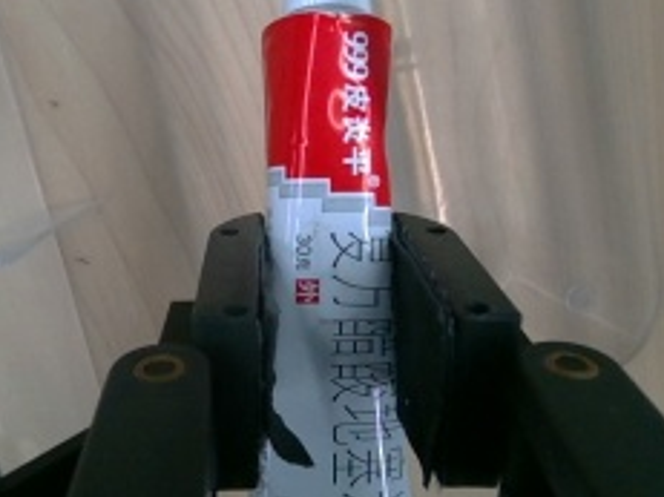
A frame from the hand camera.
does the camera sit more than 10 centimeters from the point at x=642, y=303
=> yes
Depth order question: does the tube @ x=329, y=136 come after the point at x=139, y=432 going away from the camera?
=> yes
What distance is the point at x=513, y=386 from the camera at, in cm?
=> roughly 7.4 centimeters
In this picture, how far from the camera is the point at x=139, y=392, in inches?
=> roughly 2.6 inches
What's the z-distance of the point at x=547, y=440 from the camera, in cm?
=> roughly 6.5 centimeters
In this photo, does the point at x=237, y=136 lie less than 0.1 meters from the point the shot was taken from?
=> no
